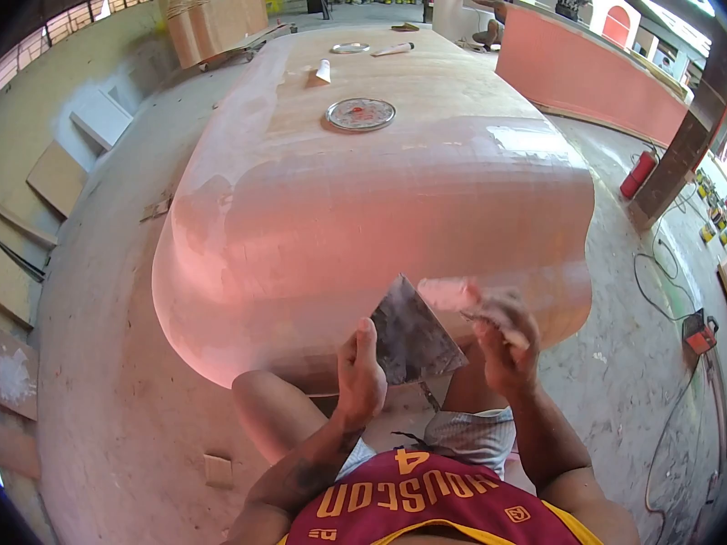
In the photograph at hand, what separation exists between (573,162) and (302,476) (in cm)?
79.7

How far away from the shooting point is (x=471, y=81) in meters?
0.672

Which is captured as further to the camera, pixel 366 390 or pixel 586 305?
pixel 586 305

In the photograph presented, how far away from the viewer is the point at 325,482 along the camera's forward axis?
11.48 inches

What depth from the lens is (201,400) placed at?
786mm

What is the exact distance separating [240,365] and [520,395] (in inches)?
19.30

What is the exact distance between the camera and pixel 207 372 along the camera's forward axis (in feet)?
1.717

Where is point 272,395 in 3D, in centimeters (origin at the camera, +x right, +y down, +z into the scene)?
(-15.1, 20.3, 41.3)

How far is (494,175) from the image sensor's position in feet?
1.523

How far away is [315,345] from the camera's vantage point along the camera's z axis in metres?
0.512

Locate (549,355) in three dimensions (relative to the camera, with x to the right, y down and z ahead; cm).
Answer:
(68.9, 31.3, 83.7)

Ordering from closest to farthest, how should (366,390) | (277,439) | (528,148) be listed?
1. (366,390)
2. (277,439)
3. (528,148)

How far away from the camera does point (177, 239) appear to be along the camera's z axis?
18.61 inches

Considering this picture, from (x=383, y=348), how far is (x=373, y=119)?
458mm

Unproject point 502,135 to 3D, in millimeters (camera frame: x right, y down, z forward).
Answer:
(309, -307, 514)

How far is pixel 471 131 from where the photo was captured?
1.689 ft

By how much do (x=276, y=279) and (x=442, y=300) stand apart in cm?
35.1

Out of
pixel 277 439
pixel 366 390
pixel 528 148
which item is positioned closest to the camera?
pixel 366 390

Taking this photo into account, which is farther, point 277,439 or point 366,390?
point 277,439

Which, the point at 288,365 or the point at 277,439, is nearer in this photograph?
the point at 277,439

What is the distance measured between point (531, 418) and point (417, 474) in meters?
0.184

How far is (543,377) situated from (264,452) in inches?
36.21

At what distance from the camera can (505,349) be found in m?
0.251
